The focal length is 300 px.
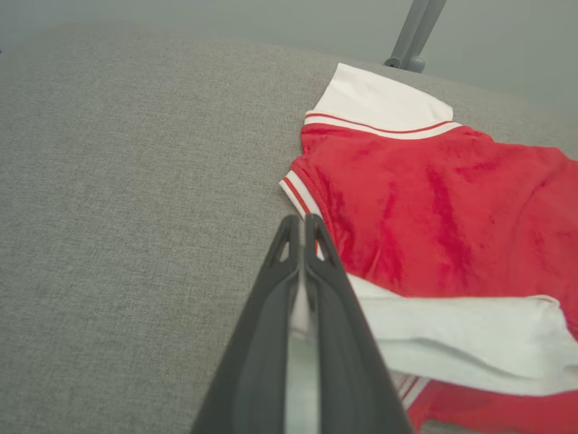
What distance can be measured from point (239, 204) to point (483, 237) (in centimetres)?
18.1

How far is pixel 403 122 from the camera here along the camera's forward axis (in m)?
0.28

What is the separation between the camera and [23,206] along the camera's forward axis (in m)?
0.20

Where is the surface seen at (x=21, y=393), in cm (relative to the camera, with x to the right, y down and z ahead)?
(-14.0, 9.3, 15.0)

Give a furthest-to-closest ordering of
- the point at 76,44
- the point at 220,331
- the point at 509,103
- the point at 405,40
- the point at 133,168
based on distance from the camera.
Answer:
the point at 405,40 → the point at 509,103 → the point at 76,44 → the point at 133,168 → the point at 220,331

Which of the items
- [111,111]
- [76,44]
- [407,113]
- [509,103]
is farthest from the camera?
[509,103]

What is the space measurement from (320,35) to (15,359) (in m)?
0.69

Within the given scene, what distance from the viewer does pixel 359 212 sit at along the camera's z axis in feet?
0.68

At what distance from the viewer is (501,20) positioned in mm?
555

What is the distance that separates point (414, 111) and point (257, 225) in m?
0.20

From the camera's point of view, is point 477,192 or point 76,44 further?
point 76,44

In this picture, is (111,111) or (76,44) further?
(76,44)

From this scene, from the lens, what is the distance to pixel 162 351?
168mm

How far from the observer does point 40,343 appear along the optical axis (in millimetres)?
162

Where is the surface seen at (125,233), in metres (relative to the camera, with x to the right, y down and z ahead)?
(-0.110, 0.011, 0.198)

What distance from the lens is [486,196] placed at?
9.00 inches

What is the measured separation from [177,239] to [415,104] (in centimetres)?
25.5

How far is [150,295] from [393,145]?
22.3cm

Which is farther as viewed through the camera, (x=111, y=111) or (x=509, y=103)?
(x=509, y=103)

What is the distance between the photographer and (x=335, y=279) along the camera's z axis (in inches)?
3.05

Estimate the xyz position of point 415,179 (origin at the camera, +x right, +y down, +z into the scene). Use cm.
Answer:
(10.6, -3.2, 24.1)

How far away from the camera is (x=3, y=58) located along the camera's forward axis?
29.7 centimetres

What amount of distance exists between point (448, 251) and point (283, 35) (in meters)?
0.60
